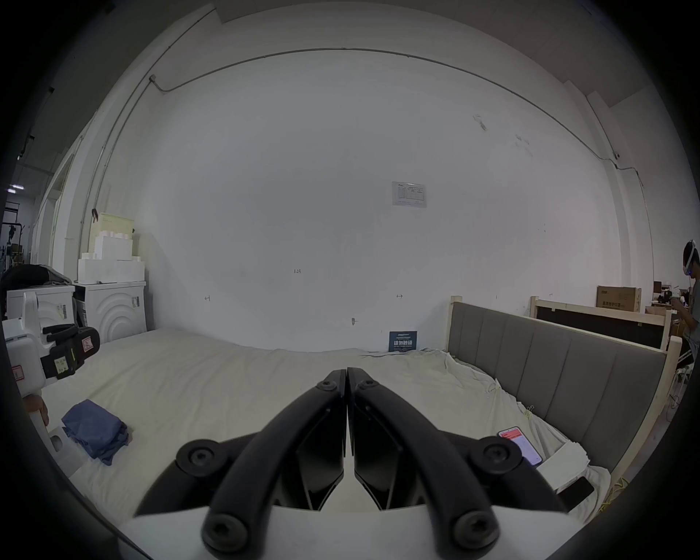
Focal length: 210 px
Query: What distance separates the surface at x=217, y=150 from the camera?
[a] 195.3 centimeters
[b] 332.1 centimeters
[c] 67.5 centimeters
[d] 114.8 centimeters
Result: d
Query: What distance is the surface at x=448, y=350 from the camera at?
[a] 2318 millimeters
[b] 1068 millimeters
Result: b
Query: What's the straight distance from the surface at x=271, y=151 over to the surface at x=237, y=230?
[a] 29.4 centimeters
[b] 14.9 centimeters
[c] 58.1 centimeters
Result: c
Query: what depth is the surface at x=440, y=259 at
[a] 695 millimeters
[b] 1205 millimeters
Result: b
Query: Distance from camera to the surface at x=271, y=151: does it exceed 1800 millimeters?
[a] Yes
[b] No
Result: b
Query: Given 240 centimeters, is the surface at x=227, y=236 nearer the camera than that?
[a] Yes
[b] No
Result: a
